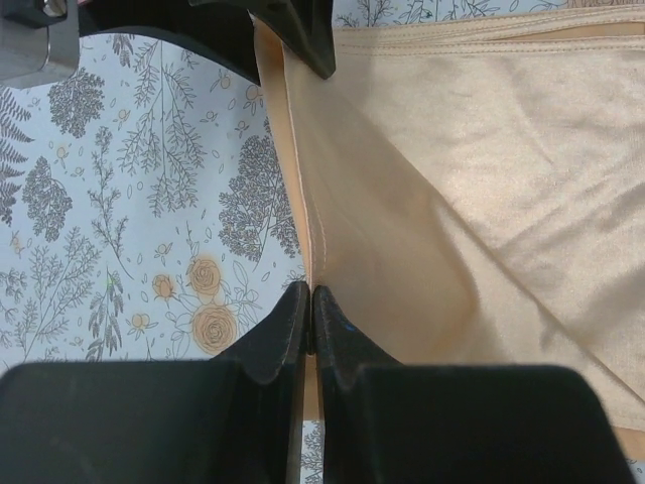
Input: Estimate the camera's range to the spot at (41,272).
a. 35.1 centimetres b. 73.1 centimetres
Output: a.
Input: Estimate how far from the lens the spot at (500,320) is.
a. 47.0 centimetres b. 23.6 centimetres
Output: b.
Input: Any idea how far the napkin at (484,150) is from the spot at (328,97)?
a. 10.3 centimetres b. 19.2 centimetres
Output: a.
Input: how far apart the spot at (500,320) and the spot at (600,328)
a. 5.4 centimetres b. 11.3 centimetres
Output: a.
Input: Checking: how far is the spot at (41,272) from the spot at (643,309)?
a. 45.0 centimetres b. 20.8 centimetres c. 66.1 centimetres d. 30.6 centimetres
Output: a.
